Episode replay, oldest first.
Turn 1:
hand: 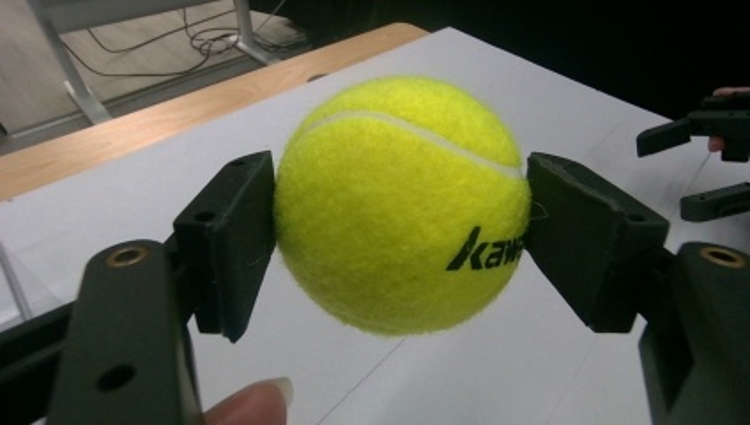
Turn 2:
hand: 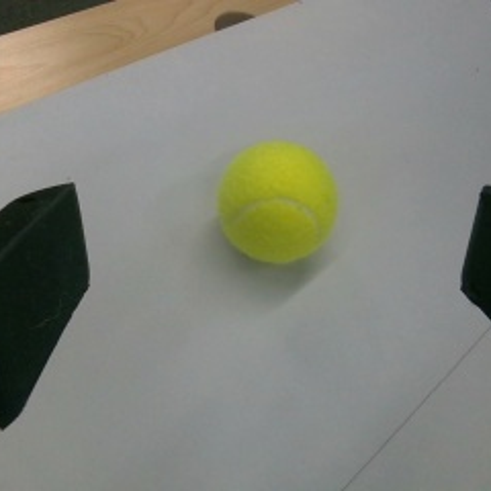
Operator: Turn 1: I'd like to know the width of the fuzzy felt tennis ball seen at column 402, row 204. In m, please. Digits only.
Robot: 0.054
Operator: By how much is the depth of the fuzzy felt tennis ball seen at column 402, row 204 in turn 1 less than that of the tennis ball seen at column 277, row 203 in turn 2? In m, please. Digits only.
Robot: 0.151
